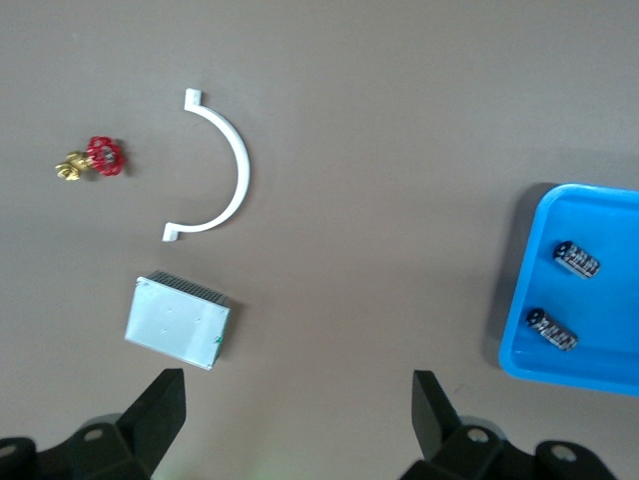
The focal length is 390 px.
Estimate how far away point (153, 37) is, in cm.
47.8
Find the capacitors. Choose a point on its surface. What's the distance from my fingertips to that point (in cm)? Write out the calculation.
Where the fingertips would meet: pixel (298, 390), depth: about 16.4 cm
Capacitors: pixel (577, 257), depth: about 47.4 cm
Forward = object depth - fingertip depth = 47.4 - 16.4 = 31.0 cm
Right of the fingertips: about 32.5 cm
Down from the fingertips: about -4.6 cm
Straight-line distance = sqrt(forward^2 + right^2 + down^2) = sqrt(31.0^2 + 32.5^2 + (-4.6)^2) = 45.1 cm
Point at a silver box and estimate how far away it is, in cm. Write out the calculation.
Location: (178, 322)
Edge pixels: (132, 301), (224, 335)
Size in pixels = sqrt((224 - 132)^2 + (335 - 301)^2) = 98 px
True size: about 13.3 cm
Depth = focal length * true size / size in pixels = 390 * 13.3 / 98 = 52.9 cm
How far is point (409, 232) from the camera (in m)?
0.513
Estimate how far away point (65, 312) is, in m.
0.579
